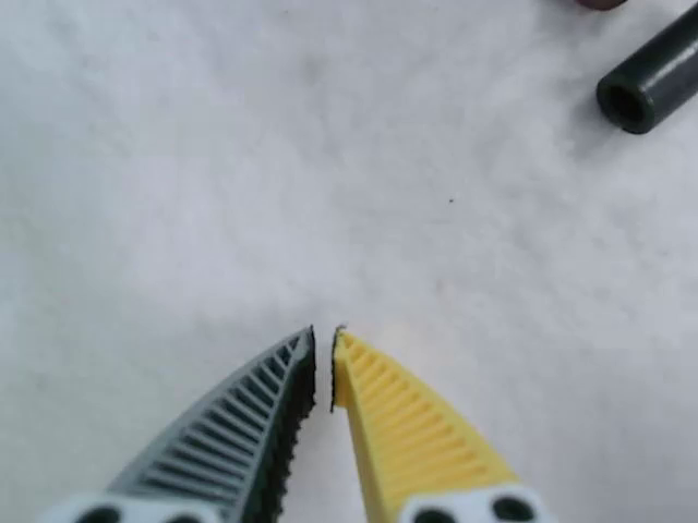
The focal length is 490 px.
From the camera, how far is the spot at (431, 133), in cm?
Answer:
That's 15.3 centimetres.
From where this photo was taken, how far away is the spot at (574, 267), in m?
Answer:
Around 0.148 metres.
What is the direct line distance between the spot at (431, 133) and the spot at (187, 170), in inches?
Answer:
The distance is about 3.1 inches.
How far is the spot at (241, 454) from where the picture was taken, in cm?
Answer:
Estimated at 8.8 centimetres.
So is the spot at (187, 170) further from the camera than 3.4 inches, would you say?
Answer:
yes
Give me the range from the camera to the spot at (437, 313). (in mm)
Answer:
Roughly 151 millimetres from the viewpoint.
